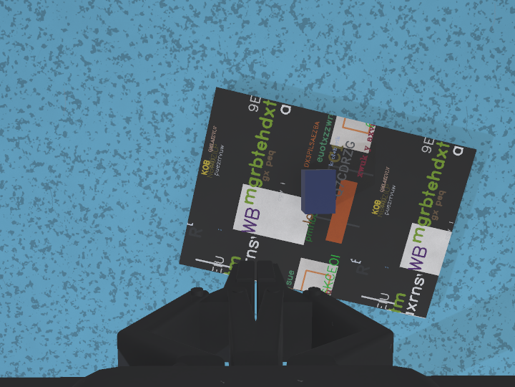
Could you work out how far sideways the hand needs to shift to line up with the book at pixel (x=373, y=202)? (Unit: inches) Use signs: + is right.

4.1

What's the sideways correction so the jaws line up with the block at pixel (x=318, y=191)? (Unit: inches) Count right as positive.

2.0

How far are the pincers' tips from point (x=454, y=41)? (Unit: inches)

10.7

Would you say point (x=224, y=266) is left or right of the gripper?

left

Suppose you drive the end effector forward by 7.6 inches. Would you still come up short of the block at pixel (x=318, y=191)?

no

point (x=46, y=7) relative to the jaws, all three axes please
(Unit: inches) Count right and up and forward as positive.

(-7.0, 7.7, 4.8)

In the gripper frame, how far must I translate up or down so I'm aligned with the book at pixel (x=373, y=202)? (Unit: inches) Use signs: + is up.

1.2

